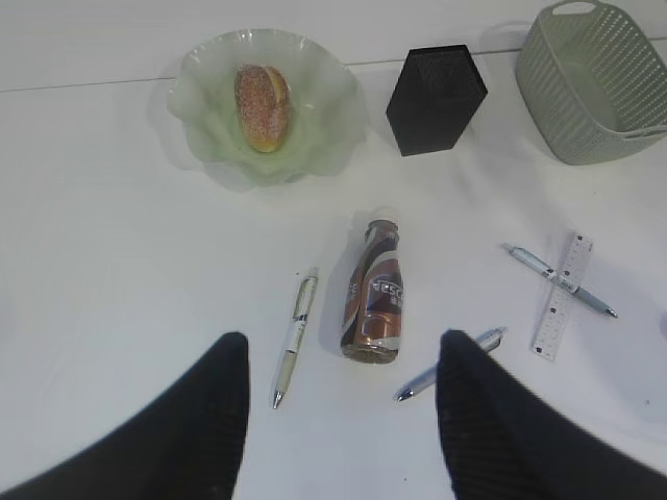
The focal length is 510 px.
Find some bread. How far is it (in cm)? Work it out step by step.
Location: (262, 93)
Edges: (262, 67), (262, 152)
Apparent span = 152 − 67 = 85 px
Actual span ≈ 9.6 cm
Depth = focal length × actual span ÷ apparent span = 510 × 9.6 ÷ 85 = 57.6 cm
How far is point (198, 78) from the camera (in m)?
0.597
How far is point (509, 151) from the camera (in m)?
0.673
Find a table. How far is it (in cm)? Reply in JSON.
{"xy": [105, 261], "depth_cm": 52.5}
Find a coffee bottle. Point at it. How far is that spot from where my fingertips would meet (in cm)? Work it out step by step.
Where the fingertips would meet: at (343, 367), depth ≈ 12.0 cm
Coffee bottle: at (377, 297), depth ≈ 49.4 cm
Ahead = object depth − fingertip depth = 49.4 − 12.0 = 37.4 cm
Right of the fingertips ≈ 4.0 cm
Down from the fingertips ≈ 3.1 cm
Straight-line distance = √(ahead² + right² + down²) = √(37.4² + 4.0² + 3.1²) = 37.7 cm
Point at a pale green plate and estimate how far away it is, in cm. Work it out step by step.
Location: (210, 116)
Edges: (181, 121), (360, 89)
Apparent span = √((360 − 181)² + (121 − 89)²) = 182 px
Actual span ≈ 20.9 cm
Depth = focal length × actual span ÷ apparent span = 510 × 20.9 ÷ 182 = 58.6 cm
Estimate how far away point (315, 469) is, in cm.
47.3
